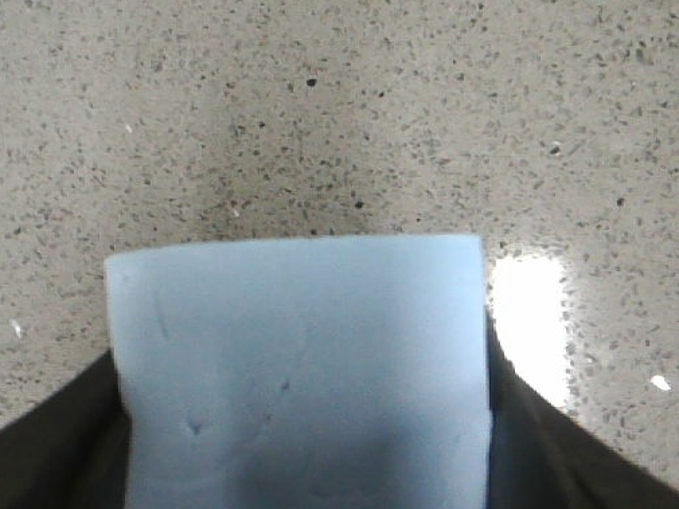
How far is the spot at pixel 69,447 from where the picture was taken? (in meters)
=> roughly 0.081 meters
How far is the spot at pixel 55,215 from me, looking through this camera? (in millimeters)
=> roughly 236 millimeters
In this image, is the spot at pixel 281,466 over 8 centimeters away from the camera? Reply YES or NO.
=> YES
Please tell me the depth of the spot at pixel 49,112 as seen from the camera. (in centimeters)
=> roughly 24.1 centimeters
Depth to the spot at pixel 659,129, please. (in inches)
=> roughly 8.6 inches
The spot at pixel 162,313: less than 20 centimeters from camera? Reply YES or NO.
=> YES
